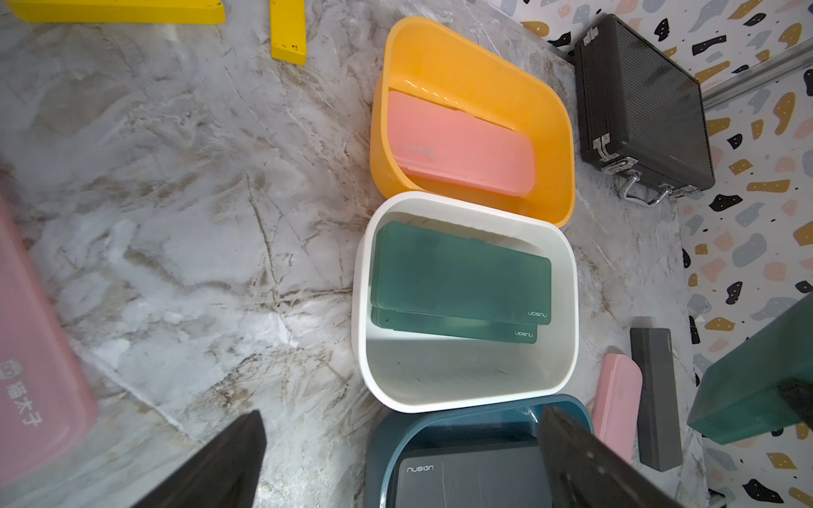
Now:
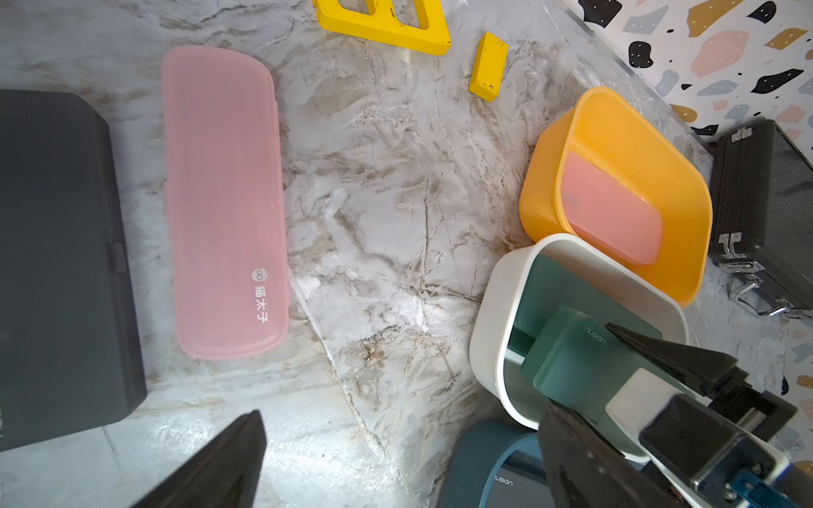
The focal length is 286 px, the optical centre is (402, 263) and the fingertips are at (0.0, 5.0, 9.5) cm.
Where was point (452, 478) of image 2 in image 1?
[365, 489]
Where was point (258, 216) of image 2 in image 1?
out of view
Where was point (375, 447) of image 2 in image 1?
[268, 495]
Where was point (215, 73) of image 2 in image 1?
out of view
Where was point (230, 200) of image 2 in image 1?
out of view
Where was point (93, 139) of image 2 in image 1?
out of view
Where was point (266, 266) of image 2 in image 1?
[16, 356]
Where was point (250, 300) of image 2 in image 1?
[7, 406]
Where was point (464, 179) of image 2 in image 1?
[296, 162]
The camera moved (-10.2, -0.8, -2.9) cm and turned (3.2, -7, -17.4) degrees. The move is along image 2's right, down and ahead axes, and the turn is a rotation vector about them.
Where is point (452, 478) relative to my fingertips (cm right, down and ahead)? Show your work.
In image 1: (365, 489)
Lens distortion: small
Without the rotation = (365, 489) rotated by (-3.2, 7, 17.4) degrees = (329, 493)
Disparity in x = 329 - 452 = -123 px
Pixels from centre = 329 - 402 = -73 px
Depth = (focal length * move right - pixels from centre * move ahead) / disparity = (286 * (-10.2) - (-73) * (-2.9)) / (-123) = (-2917.2 - 211.7) / (-123) = -3128.9 / (-123) = 25.4 cm
Right of the camera ≈ 4.5 cm
Down from the camera ≈ 17.9 cm
Offset = (right, down, depth) - fingertips = (4.5, 17.9, 25.4) - (0.0, 5.0, 9.5) = (4.5, 12.9, 15.9) cm
Between the fingers? no
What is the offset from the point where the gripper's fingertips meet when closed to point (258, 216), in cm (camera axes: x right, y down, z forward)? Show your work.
In image 1: out of view, so can't triangulate
Depth by eye ≈ 21.9 cm
Right of the camera ≈ -11.0 cm
Down from the camera ≈ -3.4 cm
Offset = (right, down, depth) - fingertips = (-11.0, -3.4, 21.9) - (0.0, 5.0, 9.5) = (-11.0, -8.4, 12.4) cm
Between the fingers? no
